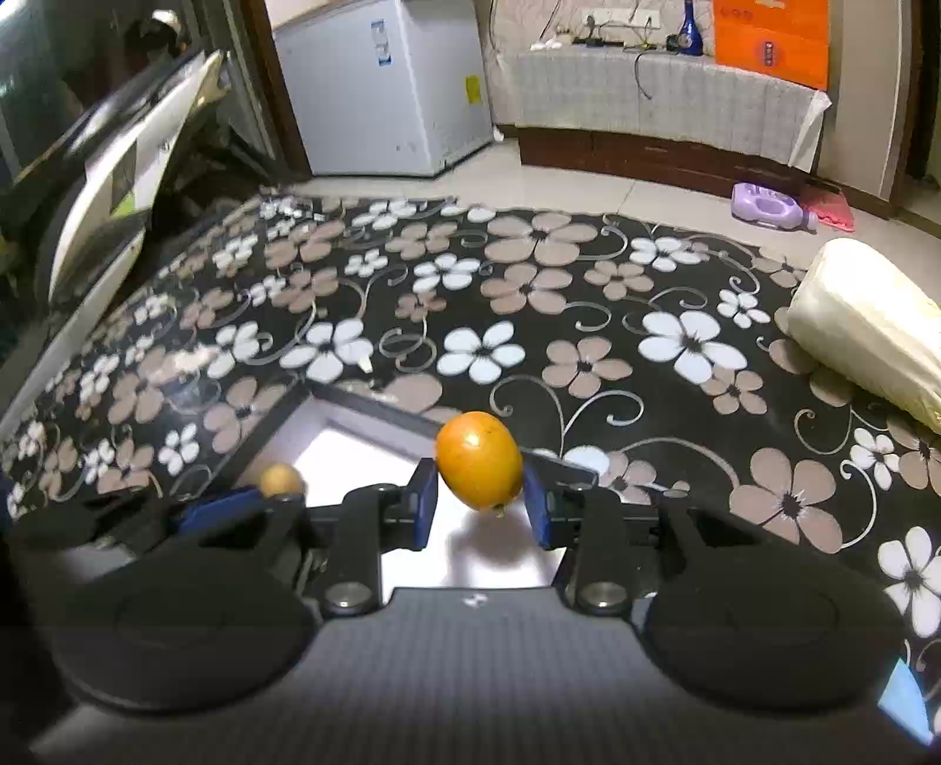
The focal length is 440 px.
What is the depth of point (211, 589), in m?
0.048
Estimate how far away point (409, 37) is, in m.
1.318
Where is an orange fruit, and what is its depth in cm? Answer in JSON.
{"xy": [478, 455], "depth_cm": 13.3}
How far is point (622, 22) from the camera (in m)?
1.376
